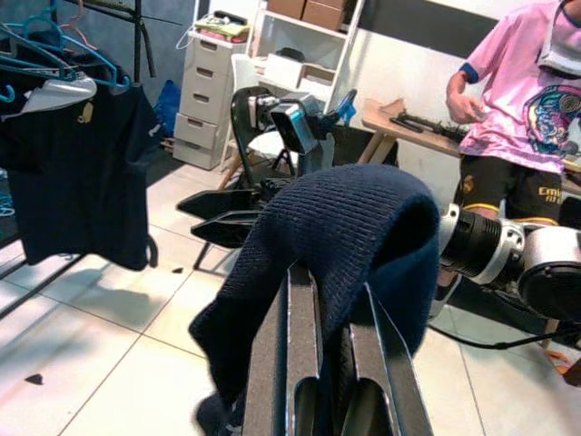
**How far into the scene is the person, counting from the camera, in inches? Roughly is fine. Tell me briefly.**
I'd estimate 43 in.

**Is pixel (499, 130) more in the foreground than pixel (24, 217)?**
No

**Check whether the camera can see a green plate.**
No

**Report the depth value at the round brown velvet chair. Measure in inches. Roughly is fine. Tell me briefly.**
This image doesn't seem to have a round brown velvet chair in it.

